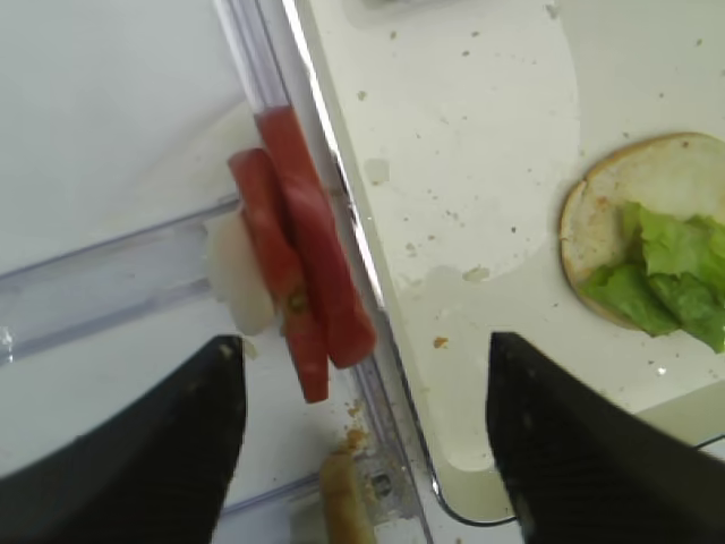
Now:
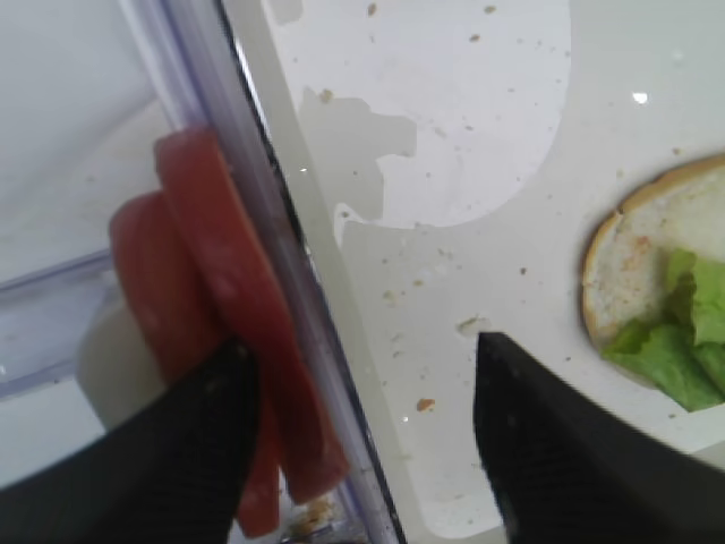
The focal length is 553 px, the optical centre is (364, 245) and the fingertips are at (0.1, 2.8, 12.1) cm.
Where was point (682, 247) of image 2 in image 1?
[631, 201]
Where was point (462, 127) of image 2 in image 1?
[460, 118]
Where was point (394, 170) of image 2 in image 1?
[411, 147]
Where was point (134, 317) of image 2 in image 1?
[243, 223]
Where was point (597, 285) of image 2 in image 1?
[571, 238]
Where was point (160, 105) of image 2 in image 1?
[245, 104]
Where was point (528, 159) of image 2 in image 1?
[511, 141]
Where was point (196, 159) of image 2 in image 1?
[283, 122]
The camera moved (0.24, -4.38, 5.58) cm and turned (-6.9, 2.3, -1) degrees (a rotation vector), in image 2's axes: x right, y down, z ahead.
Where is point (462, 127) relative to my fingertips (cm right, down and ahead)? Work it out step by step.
Same point in image 1: (460, 118)
Lens distortion: small
With the camera's turn undone = (460, 118) rotated by (6.9, -2.3, 1) degrees = (443, 48)
Disparity in y = 48 − 127 = -79 px
Pixels from centre = 48 − 245 = -197 px
Depth = (focal length × move down − pixels from centre × move ahead) ÷ disparity = (553 × (-4.38) − (-197) × 5.58) ÷ (-79) = (-2422.14 − (-1099.26)) ÷ (-79) = -1322.88 ÷ (-79) = 16.7 cm
Right of the camera = (x − centre x) × depth ÷ focal length = (462 − 364) × 16.7 ÷ 553 = 3.0 cm
Down from the camera = (y − centre y) × depth ÷ focal length = (127 − 245) × 16.7 ÷ 553 = -3.6 cm
From the fingertips = (right, down, depth) − fingertips = (3.0, -3.6, 16.7) − (0.1, 2.8, 12.1) = (2.9, -6.4, 4.6) cm
Between the fingers? no
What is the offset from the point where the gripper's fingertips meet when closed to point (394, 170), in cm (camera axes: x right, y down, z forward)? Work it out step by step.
Same point in image 1: (411, 147)
Lens distortion: small
With the camera's turn undone = (411, 147) rotated by (6.9, -2.3, 1) degrees = (392, 78)
Disparity in y = 78 − 170 = -92 px
Pixels from centre = 78 − 245 = -167 px
Depth = (focal length × move down − pixels from centre × move ahead) ÷ disparity = (553 × (-4.38) − (-167) × 5.58) ÷ (-92) = (-2422.14 − (-931.86)) ÷ (-92) = -1490.28 ÷ (-92) = 16.2 cm
Right of the camera = (x − centre x) × depth ÷ focal length = (394 − 364) × 16.2 ÷ 553 = 0.9 cm
Down from the camera = (y − centre y) × depth ÷ focal length = (170 − 245) × 16.2 ÷ 553 = -2.2 cm
From the fingertips = (right, down, depth) − fingertips = (0.9, -2.2, 16.2) − (0.1, 2.8, 12.1) = (0.8, -5.0, 4.1) cm
Between the fingers? no
